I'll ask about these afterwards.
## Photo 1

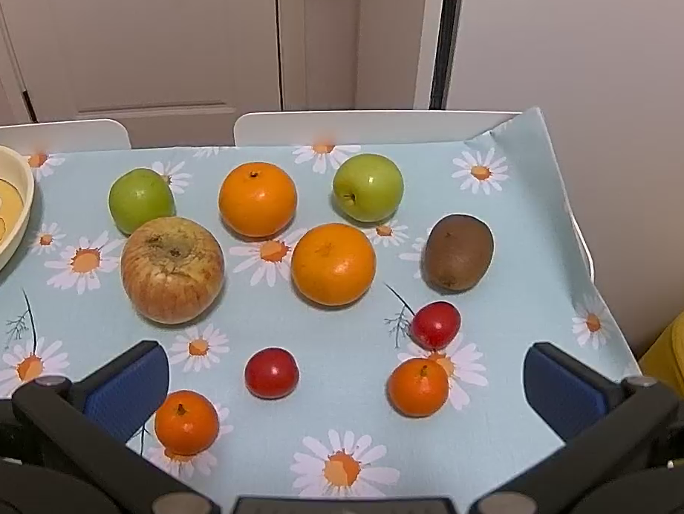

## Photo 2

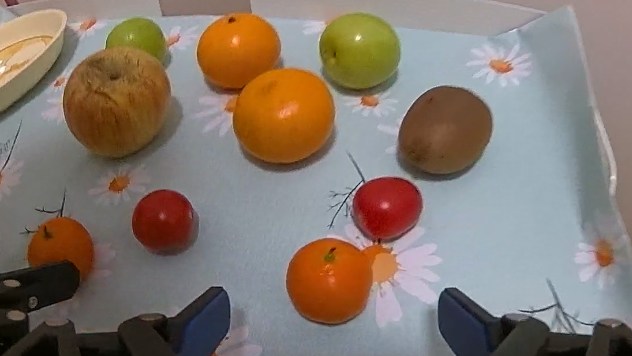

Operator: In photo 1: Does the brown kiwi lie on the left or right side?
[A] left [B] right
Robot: [B] right
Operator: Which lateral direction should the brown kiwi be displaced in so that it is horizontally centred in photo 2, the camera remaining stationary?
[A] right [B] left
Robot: [B] left
